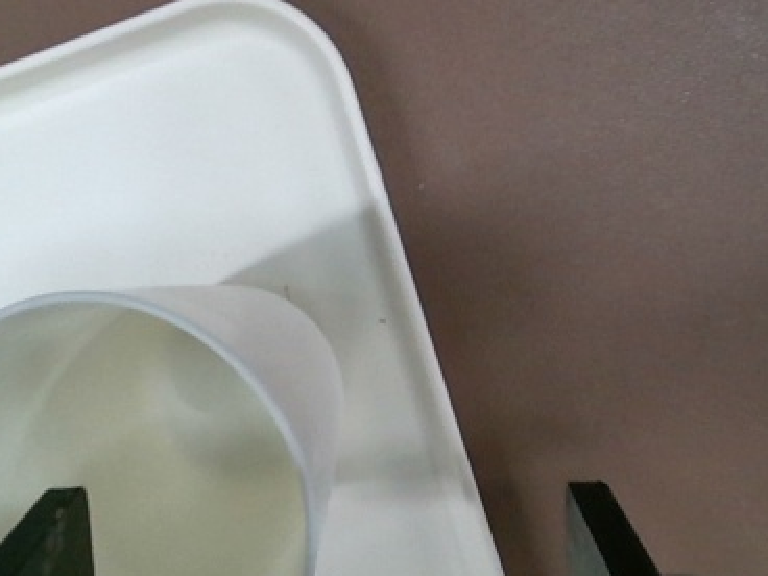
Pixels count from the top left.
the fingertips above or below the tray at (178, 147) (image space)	Below
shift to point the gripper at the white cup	Left: 3.9 centimetres, then up: 0.2 centimetres
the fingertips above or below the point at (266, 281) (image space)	Below
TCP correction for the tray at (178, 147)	Left: 4.2 centimetres, then up: 6.8 centimetres
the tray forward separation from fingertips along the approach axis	5.7 centimetres
